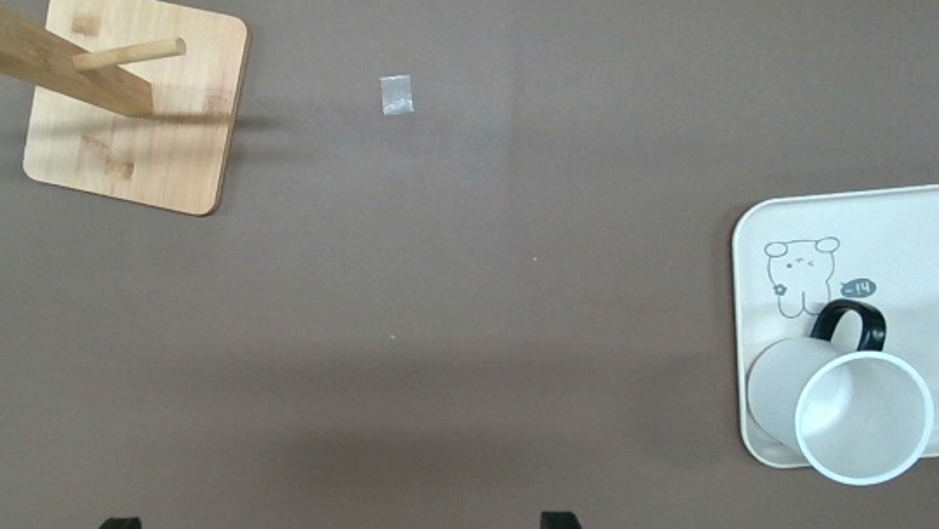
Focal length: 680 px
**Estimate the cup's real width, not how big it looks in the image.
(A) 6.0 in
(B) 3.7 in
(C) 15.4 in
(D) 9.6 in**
(B) 3.7 in

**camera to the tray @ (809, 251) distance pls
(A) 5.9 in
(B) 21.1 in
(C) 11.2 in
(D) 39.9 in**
(B) 21.1 in

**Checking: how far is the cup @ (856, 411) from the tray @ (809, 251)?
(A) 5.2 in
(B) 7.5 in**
(A) 5.2 in

